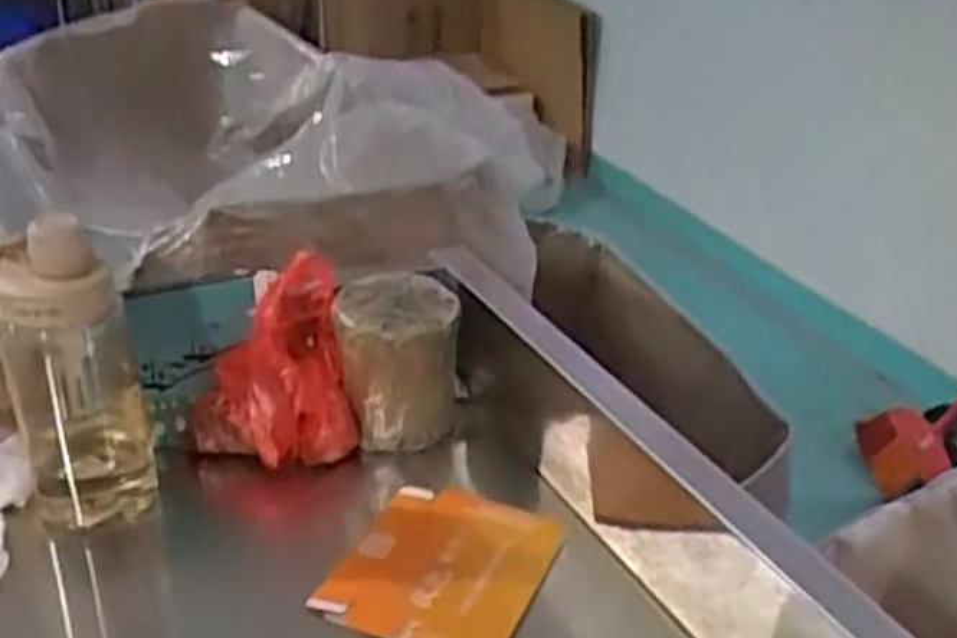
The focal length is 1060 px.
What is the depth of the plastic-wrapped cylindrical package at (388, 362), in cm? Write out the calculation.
Endpoints: (396, 272), (396, 451)
Physical size: about 13.9 cm
Size in pixels = 451 - 272 = 179 px
Distance from the camera = focal length * physical size / size in pixels = 1060 * 13.9 / 179 = 82.3 cm
